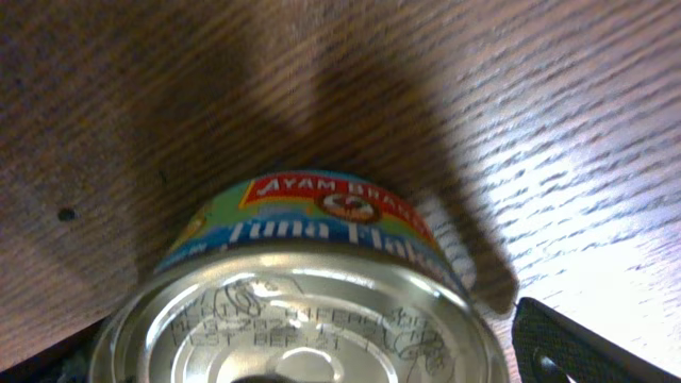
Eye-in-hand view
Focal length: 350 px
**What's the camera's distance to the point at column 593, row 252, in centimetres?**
9.1cm

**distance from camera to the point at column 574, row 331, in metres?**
0.072m

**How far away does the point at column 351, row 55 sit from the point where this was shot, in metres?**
0.069m

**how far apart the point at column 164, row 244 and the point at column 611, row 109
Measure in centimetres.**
10.9cm

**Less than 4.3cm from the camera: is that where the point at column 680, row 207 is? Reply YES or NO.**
NO

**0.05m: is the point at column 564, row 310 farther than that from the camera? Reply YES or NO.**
YES

